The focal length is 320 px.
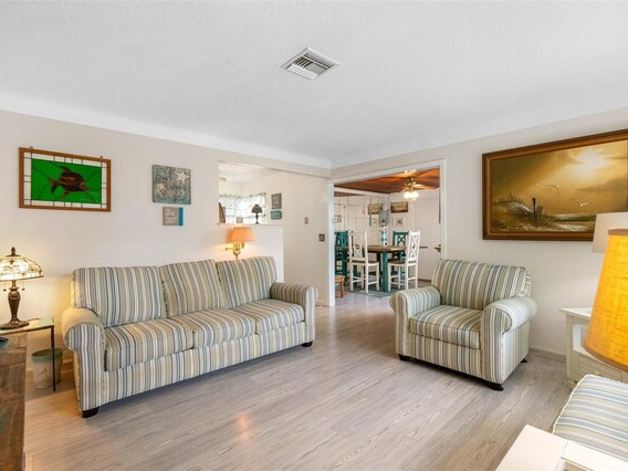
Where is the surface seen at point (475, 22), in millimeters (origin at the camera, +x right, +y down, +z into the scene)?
(852, -1123, 1735)

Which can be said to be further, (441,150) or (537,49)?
(441,150)

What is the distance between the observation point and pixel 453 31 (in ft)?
5.92

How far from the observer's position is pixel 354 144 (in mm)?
4069

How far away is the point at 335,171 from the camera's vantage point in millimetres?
4978

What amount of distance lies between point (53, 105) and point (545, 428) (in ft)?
13.9

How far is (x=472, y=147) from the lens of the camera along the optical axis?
3487 millimetres

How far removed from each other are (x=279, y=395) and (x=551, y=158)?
3102 millimetres

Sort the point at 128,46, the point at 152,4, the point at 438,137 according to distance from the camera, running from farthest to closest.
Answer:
1. the point at 438,137
2. the point at 128,46
3. the point at 152,4

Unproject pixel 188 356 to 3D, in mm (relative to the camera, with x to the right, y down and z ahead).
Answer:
(-962, 925, 2443)

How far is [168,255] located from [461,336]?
283 centimetres

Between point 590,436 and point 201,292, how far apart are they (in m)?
2.81

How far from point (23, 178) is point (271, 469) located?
112 inches

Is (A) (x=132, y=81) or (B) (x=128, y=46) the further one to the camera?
(A) (x=132, y=81)

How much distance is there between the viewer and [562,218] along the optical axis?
2.94 meters

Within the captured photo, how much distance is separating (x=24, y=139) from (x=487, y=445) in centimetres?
390

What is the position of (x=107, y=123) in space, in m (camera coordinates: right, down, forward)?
(-1.91, -1.04, 2.93)

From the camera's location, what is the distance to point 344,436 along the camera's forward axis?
190 cm

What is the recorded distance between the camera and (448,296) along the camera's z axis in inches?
128

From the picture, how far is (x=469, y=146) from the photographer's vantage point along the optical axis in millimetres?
3510

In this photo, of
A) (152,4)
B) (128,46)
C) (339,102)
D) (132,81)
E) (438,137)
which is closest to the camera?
(152,4)

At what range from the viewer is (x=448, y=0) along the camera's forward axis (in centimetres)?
156

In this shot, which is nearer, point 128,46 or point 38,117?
point 128,46
